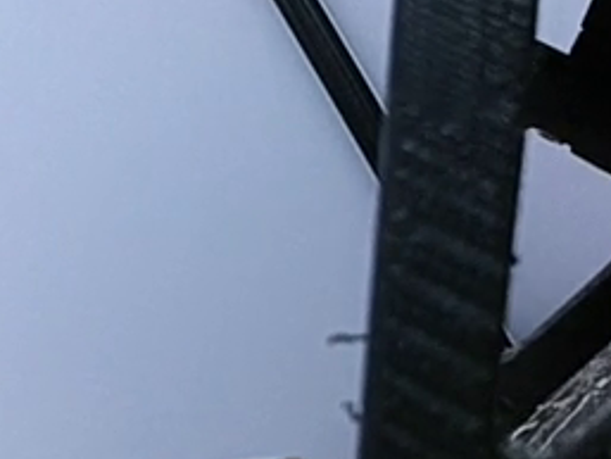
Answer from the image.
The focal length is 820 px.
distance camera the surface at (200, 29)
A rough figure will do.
It's roughly 79 cm from the lens.

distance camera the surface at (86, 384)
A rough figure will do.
It's roughly 62 cm from the lens.

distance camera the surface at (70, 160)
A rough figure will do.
It's roughly 67 cm from the lens.

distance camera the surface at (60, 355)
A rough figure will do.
It's roughly 61 cm from the lens.

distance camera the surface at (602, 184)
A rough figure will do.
It's roughly 72 cm from the lens.

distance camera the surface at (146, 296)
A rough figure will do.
It's roughly 67 cm from the lens.

